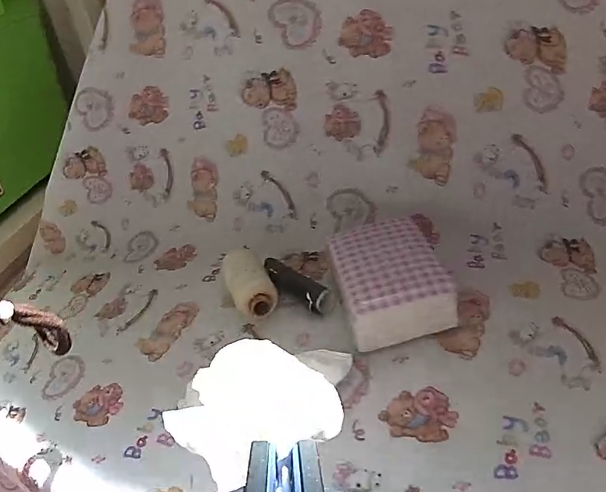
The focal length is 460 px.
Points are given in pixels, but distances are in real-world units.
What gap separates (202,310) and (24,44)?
43.0cm

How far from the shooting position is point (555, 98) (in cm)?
23.3

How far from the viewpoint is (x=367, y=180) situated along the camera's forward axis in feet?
0.96

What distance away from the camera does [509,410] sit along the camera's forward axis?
17.3 centimetres

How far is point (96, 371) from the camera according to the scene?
244 millimetres

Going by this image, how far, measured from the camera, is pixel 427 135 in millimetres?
268

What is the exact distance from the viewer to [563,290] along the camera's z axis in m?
0.23

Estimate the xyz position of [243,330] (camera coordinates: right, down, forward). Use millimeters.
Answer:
(-33, 46, 249)

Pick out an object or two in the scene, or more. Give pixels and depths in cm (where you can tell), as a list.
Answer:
- crumpled white tissue [264,393]
- bear-print cloth [543,356]: 19.2 cm

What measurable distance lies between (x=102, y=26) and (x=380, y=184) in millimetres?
230

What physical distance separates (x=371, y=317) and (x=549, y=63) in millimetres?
182

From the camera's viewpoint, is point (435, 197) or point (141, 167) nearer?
point (435, 197)

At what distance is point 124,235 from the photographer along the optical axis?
366mm

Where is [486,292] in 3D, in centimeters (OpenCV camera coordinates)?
(10.1, 2.2, 23.6)

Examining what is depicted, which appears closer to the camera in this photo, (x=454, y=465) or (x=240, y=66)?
(x=454, y=465)

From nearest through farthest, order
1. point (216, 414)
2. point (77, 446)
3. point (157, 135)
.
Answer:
1. point (216, 414)
2. point (77, 446)
3. point (157, 135)

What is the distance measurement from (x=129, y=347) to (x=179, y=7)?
232mm

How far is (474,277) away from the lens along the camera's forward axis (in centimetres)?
24.8
